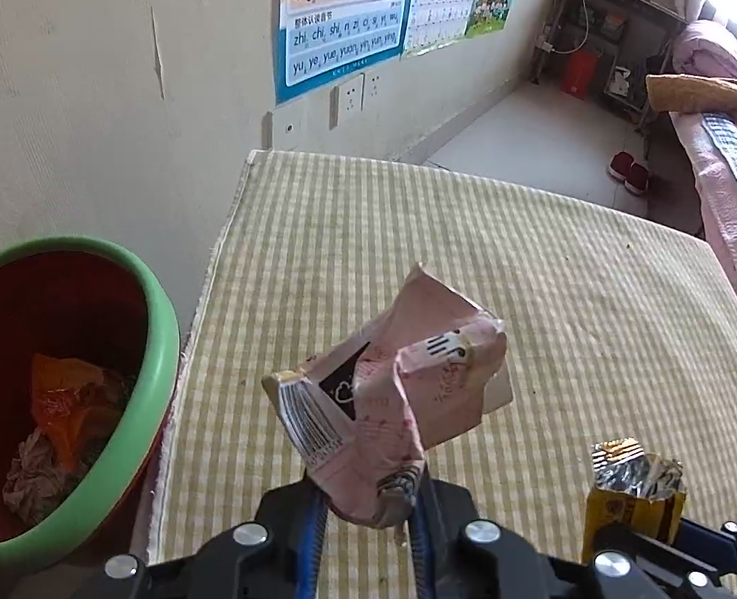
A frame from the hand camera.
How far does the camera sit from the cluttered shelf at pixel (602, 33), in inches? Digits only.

70

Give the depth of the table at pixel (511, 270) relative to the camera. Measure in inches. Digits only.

13

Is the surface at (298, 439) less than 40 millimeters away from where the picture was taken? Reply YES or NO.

NO

